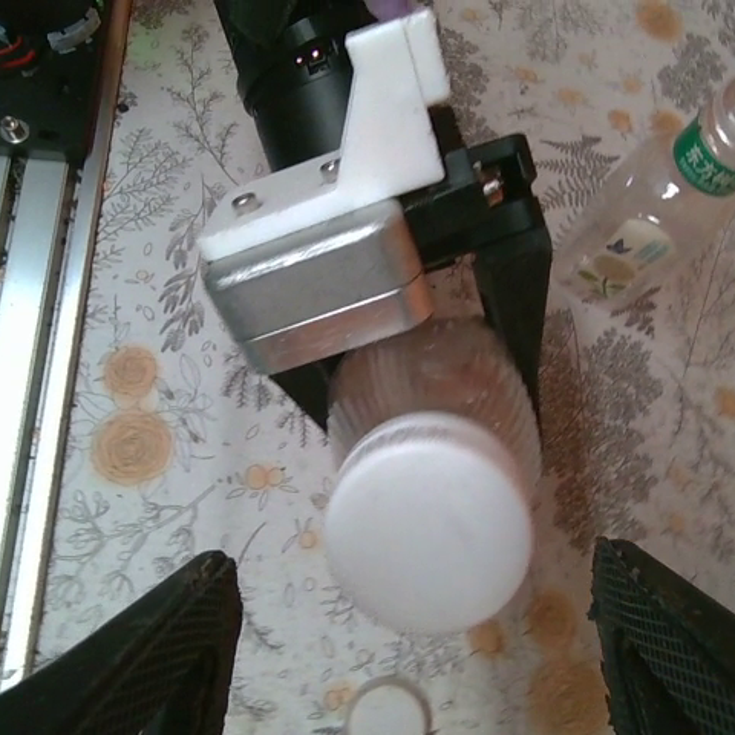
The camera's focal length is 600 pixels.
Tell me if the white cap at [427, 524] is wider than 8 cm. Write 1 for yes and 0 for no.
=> 0
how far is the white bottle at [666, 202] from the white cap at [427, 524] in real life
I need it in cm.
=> about 24.9 cm
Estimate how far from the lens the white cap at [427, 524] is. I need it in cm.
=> about 11.4 cm
